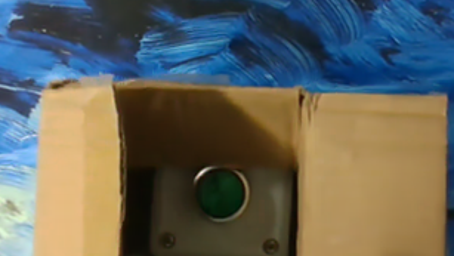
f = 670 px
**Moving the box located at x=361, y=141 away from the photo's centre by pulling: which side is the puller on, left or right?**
Right.

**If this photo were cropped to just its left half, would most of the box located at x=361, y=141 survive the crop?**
No.

